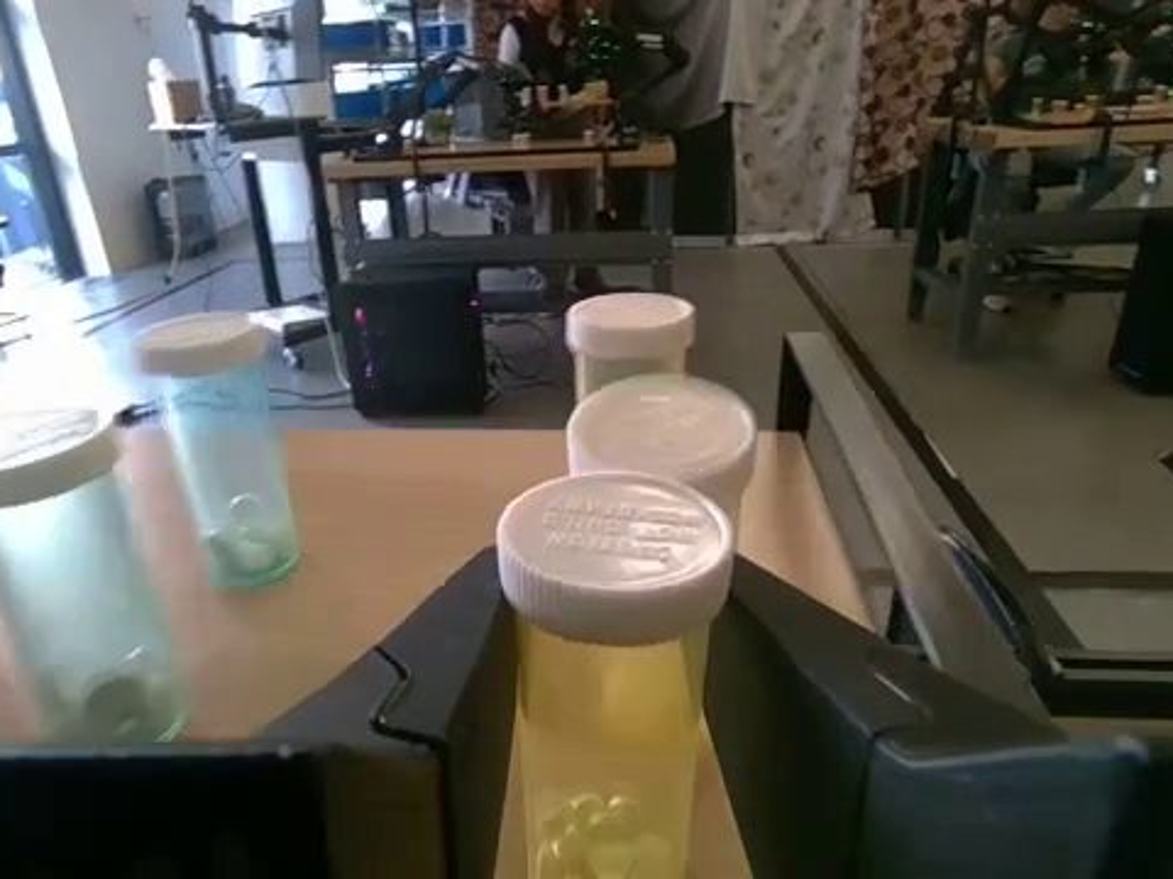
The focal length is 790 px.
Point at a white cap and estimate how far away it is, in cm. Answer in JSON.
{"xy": [612, 538], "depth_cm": 8.6}
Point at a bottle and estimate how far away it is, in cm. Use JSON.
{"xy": [199, 350], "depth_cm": 16.4}
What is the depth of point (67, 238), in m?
4.67
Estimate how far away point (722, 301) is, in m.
3.87
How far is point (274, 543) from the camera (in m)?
0.19
